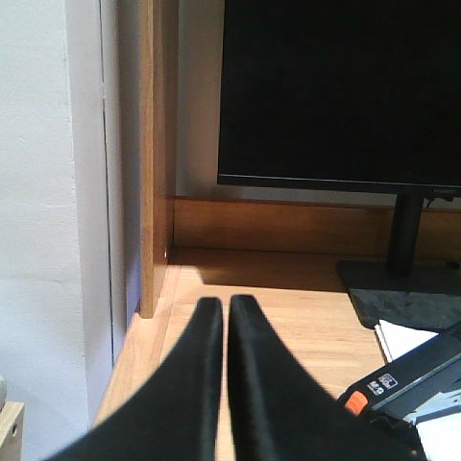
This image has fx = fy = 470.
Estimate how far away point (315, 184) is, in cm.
55.9
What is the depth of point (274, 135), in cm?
54.5
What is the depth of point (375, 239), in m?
0.754
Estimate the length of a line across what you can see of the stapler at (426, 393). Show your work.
True size ≈ 6.5 cm
Edge pixels: (404, 354), (440, 416)
Apparent size = √((440 − 404)² + (416 − 354)²) = 72 px
